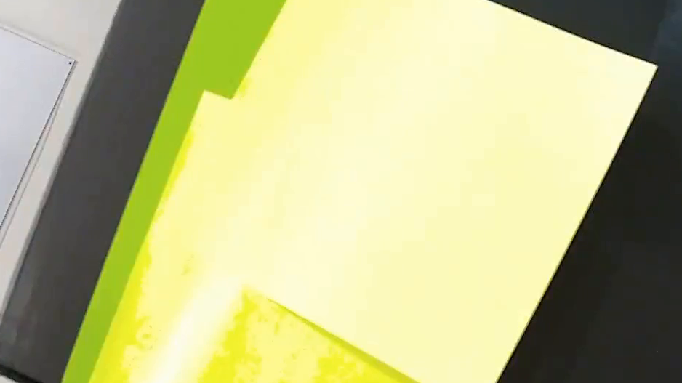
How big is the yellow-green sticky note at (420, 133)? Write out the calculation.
Real size ≈ 7.6 cm
Opposite edges: (322, 327), (487, 2)
Size in the image = sqrt((487 - 322)^2 + (327 - 2)^2) = 364 px
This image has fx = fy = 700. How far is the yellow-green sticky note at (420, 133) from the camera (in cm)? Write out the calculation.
Distance from the camera = focal length * real size / size in the image = 700 * 7.6 / 364 = 14.6 cm
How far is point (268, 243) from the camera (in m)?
0.149
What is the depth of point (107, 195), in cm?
15.7
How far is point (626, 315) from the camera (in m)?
0.144
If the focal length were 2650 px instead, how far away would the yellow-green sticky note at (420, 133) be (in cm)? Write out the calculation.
Distance from the camera = focal length * real size / size in the image = 2650 * 7.6 / 364 = 55.3 cm
